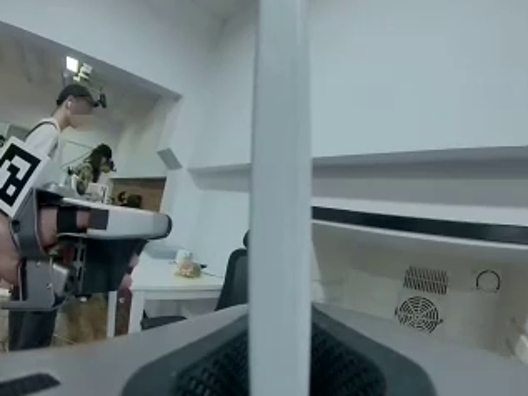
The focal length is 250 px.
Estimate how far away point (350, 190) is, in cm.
102.3
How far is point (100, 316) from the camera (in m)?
1.663
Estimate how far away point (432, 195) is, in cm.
78.6
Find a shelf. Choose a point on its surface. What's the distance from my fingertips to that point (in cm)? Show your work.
Where the fingertips would meet: at (271, 301), depth ≈ 10.7 cm
Shelf: at (280, 148), depth ≈ 6.8 cm
Forward = object depth − fingertip depth = 6.8 − 10.7 = -3.9 cm
Right of the fingertips ≈ 0.5 cm
Down from the fingertips ≈ -6.2 cm
Total distance = √(forward² + right² + down²) = √((-3.9)² + 0.5² + (-6.2)²) = 7.3 cm
